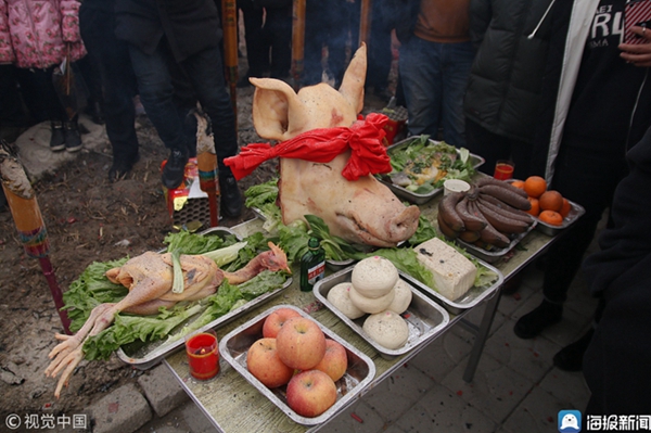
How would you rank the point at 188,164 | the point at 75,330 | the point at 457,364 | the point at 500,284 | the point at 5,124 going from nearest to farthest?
the point at 75,330 < the point at 500,284 < the point at 457,364 < the point at 188,164 < the point at 5,124

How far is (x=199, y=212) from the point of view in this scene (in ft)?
13.5

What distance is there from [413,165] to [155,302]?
7.98ft

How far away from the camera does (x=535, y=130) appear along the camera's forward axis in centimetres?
356

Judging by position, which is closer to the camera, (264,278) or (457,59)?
(264,278)

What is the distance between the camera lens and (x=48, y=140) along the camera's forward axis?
5293 millimetres

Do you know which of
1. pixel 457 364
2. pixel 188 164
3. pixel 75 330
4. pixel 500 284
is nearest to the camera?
pixel 75 330

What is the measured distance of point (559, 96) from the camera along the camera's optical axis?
10.2 feet

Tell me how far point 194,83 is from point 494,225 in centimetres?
293

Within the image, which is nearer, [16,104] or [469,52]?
[469,52]

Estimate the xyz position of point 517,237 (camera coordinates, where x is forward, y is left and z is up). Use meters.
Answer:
(2.91, -1.26, -0.14)

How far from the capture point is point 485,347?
12.1ft

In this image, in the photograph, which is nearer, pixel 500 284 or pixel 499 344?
pixel 500 284

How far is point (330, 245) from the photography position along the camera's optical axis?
8.57ft

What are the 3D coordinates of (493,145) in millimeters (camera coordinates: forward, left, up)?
(4172, -1580, 665)

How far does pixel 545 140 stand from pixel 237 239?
7.81 feet

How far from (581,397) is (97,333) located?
130 inches

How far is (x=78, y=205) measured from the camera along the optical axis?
4617mm

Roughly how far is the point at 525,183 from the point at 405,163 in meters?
1.00

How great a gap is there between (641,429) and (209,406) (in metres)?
1.79

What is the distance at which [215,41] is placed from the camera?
13.0ft

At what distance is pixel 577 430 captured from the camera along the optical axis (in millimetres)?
2709

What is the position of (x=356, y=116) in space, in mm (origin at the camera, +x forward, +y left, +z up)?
(2867, -200, 647)
